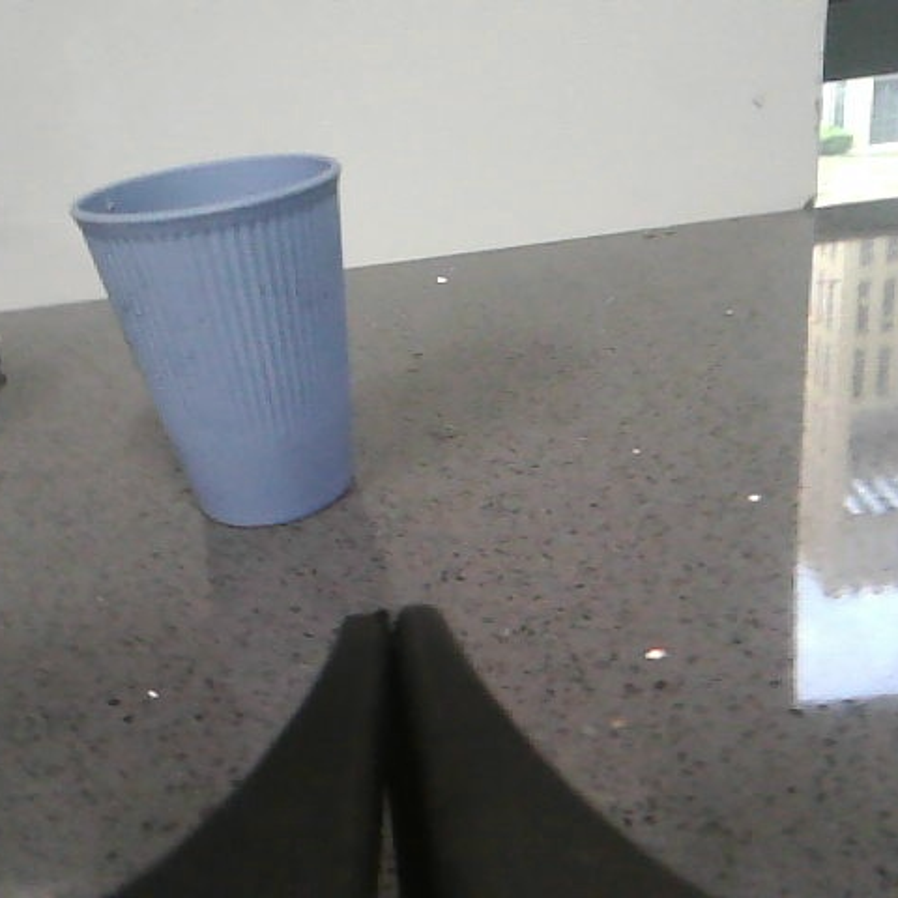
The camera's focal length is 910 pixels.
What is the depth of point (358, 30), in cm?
51.7
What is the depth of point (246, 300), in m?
0.261
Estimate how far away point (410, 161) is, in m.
0.543
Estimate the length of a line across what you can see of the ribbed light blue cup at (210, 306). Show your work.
Actual span ≈ 12.3 cm
Endpoints: (204, 164), (221, 521)
Span in the image = √((221 − 204)² + (521 − 164)²) = 357 px
